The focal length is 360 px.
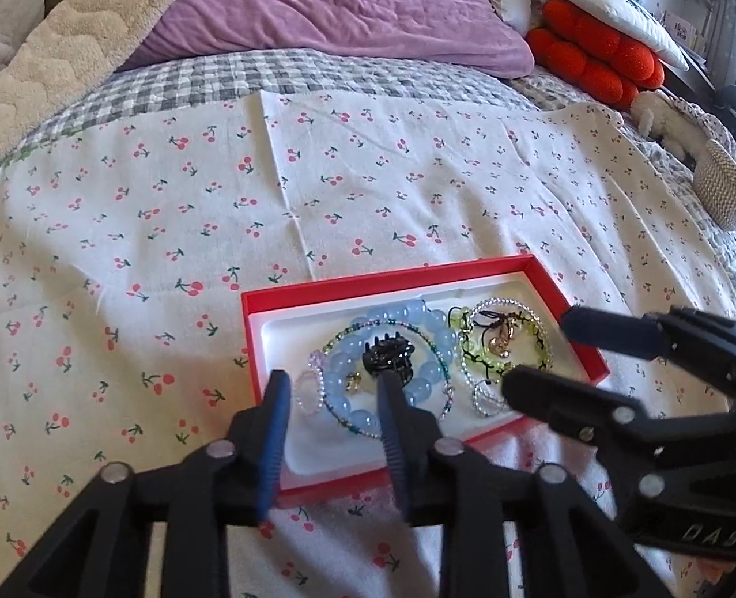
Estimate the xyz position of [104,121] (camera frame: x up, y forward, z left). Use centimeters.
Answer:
(17.8, 24.5, 25.6)

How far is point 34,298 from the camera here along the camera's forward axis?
0.553ft

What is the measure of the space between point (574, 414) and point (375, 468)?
72 millimetres

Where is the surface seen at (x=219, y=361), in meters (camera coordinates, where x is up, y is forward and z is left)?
(-0.036, 0.185, 0.083)

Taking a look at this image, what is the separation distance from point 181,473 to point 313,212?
220mm

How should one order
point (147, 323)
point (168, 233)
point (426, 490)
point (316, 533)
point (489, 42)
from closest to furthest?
point (426, 490) < point (316, 533) < point (147, 323) < point (168, 233) < point (489, 42)

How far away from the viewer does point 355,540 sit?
0.471 feet

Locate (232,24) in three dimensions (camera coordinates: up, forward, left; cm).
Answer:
(40.2, 37.3, 18.5)

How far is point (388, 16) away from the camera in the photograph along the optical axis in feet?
1.514

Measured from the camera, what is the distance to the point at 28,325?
15.7 cm

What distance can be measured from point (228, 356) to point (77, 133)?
27.9cm

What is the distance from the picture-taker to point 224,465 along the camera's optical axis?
2.70 inches

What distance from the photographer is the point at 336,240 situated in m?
0.248

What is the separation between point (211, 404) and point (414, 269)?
12.6cm

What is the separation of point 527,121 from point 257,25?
16.11 inches

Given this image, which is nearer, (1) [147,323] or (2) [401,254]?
(1) [147,323]

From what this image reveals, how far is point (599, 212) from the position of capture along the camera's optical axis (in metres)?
0.350

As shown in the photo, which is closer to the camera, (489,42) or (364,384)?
(364,384)

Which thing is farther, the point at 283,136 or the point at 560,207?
the point at 560,207

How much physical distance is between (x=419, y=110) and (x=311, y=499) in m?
0.372

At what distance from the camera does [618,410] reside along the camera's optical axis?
0.268 feet

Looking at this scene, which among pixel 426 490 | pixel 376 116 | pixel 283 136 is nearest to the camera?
pixel 426 490

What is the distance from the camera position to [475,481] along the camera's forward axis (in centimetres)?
6.6
